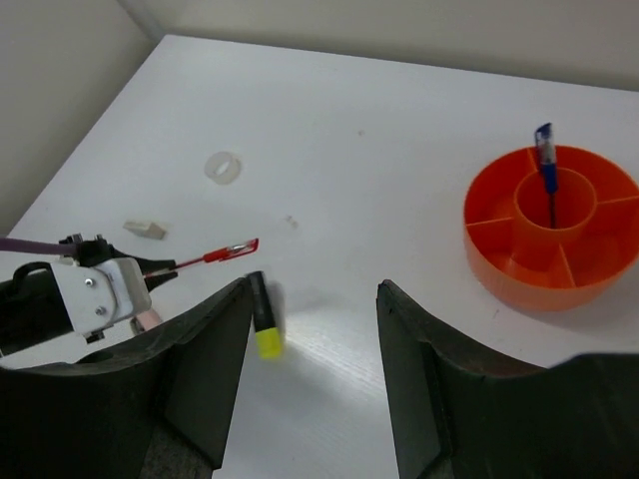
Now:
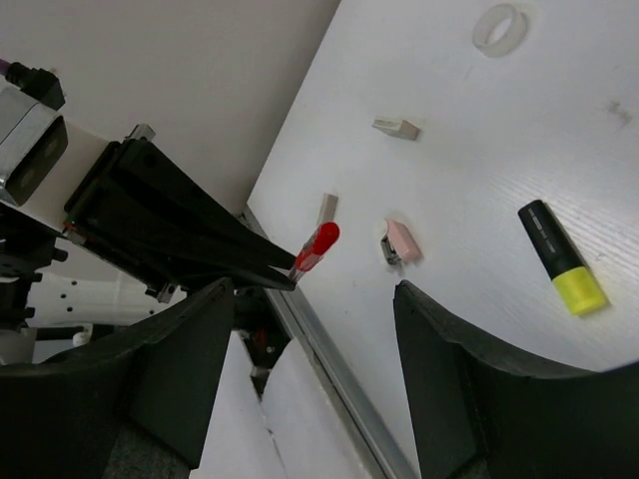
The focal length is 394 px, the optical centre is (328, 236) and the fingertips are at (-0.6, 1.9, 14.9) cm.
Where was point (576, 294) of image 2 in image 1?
[267, 346]
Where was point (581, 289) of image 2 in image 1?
[271, 343]
